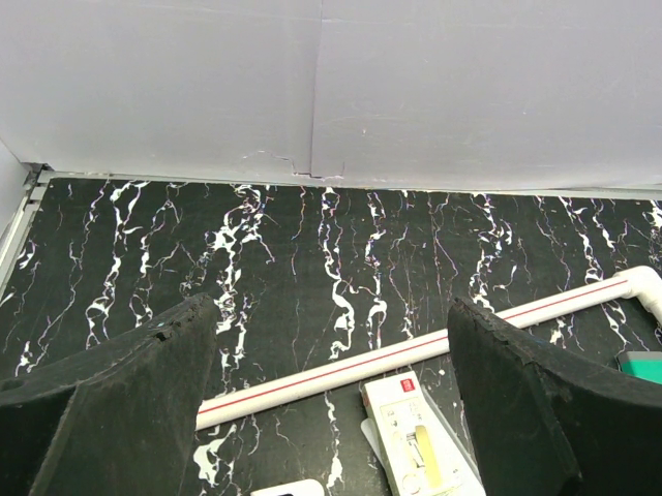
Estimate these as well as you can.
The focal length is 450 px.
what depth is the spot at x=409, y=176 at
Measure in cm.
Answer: 61.7 centimeters.
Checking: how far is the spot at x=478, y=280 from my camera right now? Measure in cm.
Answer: 55.1 centimeters.
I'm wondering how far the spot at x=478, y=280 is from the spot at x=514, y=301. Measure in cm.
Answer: 4.9 centimeters.
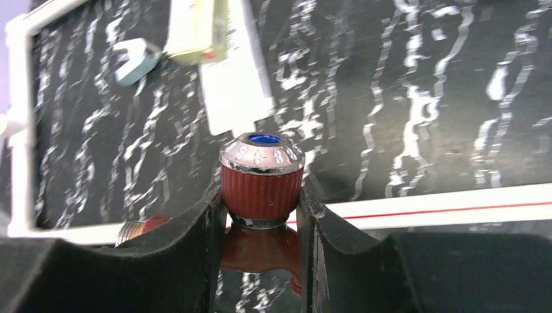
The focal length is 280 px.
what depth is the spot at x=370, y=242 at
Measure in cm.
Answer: 7.6 centimeters.
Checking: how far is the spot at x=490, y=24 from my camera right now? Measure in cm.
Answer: 22.9 centimeters.
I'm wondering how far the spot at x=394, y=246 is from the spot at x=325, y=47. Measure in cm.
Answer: 27.9 centimeters.
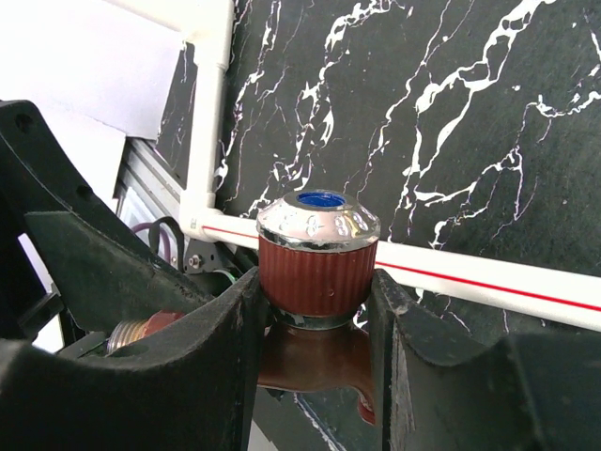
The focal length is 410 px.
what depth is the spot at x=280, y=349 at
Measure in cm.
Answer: 12.9 centimeters.
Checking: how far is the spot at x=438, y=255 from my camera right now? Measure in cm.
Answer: 23.5 centimeters.
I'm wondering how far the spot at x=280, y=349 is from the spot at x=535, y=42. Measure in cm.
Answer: 21.2 centimeters.
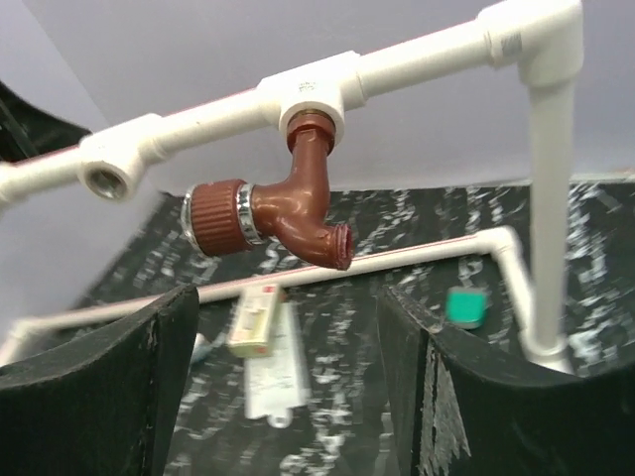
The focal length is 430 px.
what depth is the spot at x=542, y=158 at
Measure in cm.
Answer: 28.8 centimeters.
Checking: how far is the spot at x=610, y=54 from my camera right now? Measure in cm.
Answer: 55.6 centimeters.
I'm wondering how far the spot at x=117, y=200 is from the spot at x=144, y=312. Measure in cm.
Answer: 20.5 centimeters.
